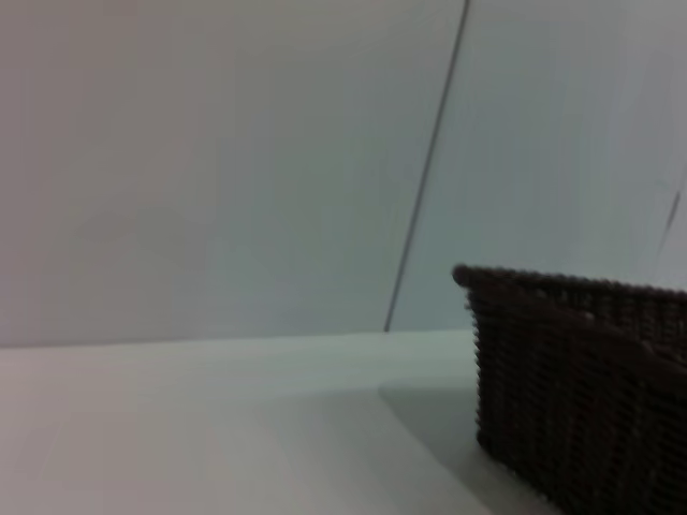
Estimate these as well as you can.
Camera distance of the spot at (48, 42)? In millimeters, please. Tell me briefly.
The depth of the spot at (48, 42) is 378 millimeters.
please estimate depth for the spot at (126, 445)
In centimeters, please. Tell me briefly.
From the lens, the spot at (126, 445) is about 36.8 centimeters away.
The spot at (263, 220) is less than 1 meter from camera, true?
Yes.
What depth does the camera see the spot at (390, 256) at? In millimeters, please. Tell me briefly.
The camera is separated from the spot at (390, 256) by 571 millimeters.
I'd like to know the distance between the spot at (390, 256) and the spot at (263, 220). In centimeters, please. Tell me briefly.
From the spot at (390, 256) to the spot at (263, 220) it is 13.0 centimeters.
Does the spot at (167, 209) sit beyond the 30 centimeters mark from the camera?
Yes.
